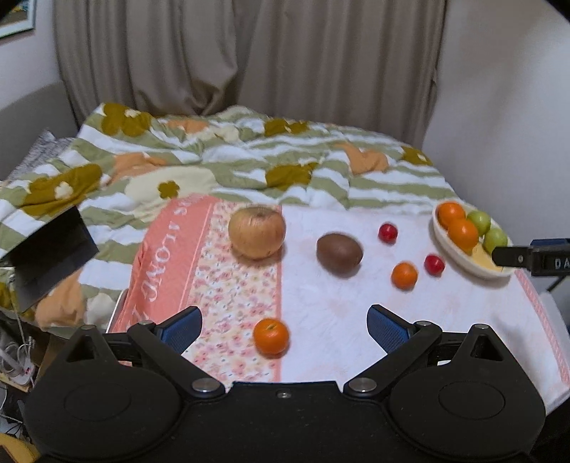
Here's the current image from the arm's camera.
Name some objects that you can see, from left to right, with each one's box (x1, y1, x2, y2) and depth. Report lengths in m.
striped floral blanket: [0, 103, 455, 329], 0.772 m
beige curtain: [54, 0, 445, 146], 1.141 m
brown avocado: [316, 233, 363, 275], 0.324 m
small red fruit: [378, 223, 398, 244], 0.384 m
small red fruit: [424, 254, 445, 276], 0.345 m
white oval bowl: [431, 199, 515, 280], 0.353 m
green fruit: [467, 210, 491, 236], 0.396 m
green fruit: [483, 228, 508, 255], 0.372 m

